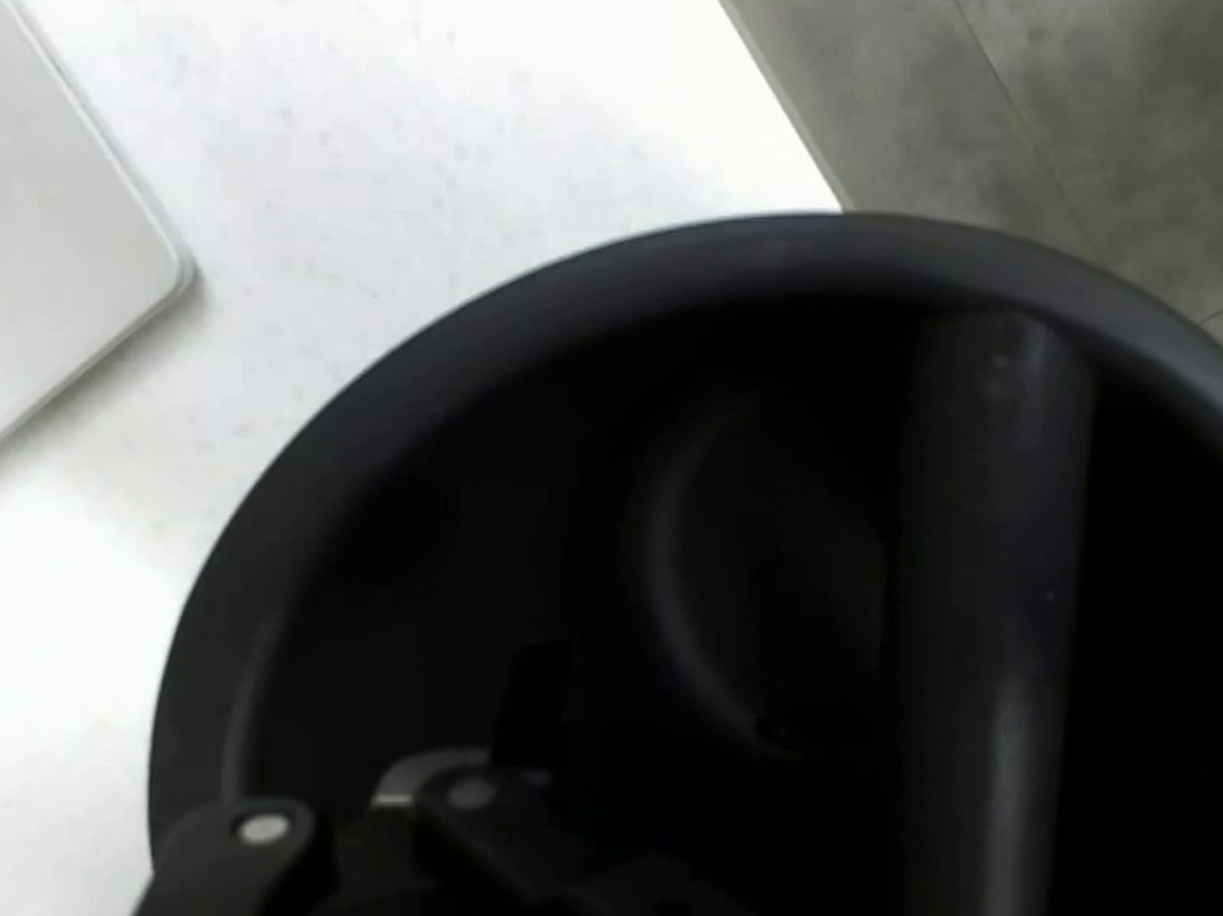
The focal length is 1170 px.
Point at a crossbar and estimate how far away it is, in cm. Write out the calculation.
Position in the image: (993, 616)
Endpoints: (897, 616), (1073, 630)
Span in the image = √((1073 - 897)² + (630 - 616)²) = 177 px
Physical span ≈ 2.4 cm
Depth = focal length · physical span / span in the image = 1170 · 2.4 / 177 = 15.9 cm
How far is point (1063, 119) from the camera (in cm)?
107.5
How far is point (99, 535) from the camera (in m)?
0.355
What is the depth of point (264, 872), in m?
0.100
